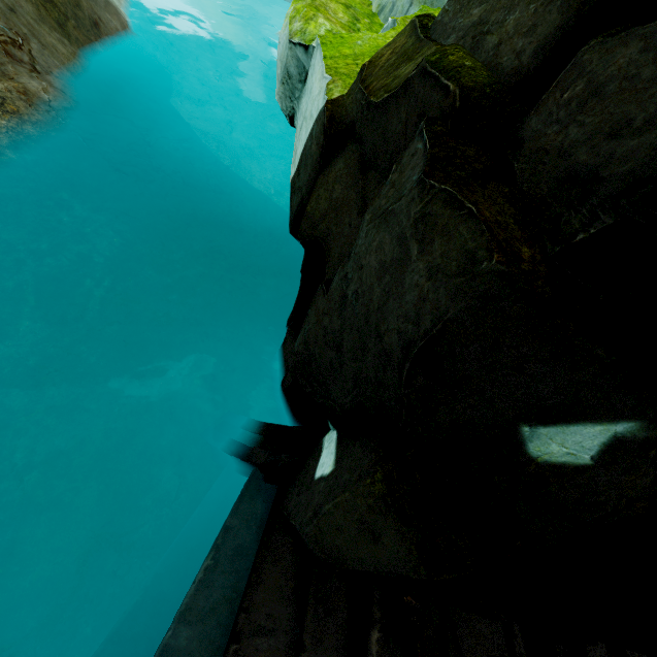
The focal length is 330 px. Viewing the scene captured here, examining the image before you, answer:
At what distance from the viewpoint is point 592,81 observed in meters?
1.52

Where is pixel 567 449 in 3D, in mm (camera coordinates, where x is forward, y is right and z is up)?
(1683, 1221, -614)

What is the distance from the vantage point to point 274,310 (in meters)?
5.60

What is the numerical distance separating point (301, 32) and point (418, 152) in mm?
4053

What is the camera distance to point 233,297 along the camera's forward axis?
5.49 m

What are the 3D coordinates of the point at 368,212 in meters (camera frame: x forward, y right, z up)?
(2.34, 0.29, 0.82)

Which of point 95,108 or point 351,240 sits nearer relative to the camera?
point 351,240

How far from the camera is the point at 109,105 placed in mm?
6579

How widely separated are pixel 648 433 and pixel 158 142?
8112mm

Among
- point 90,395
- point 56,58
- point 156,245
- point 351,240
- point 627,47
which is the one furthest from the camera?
point 56,58

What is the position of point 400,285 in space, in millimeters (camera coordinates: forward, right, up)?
(1759, 386, 232)

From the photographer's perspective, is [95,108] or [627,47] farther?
[95,108]

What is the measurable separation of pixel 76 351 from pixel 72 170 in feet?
10.8

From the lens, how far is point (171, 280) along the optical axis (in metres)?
5.30

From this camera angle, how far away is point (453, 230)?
1.50 meters

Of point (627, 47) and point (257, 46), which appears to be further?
point (257, 46)

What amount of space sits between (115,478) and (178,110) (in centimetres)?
771

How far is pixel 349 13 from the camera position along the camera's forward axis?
5.19 meters

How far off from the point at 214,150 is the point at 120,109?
6.13 ft

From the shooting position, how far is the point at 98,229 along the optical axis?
5.14 meters

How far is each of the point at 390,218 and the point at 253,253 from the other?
4.62 meters

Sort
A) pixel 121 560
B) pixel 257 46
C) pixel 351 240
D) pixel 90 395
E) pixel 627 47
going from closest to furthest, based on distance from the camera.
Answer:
pixel 627 47 < pixel 351 240 < pixel 121 560 < pixel 90 395 < pixel 257 46

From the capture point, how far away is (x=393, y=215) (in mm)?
1873
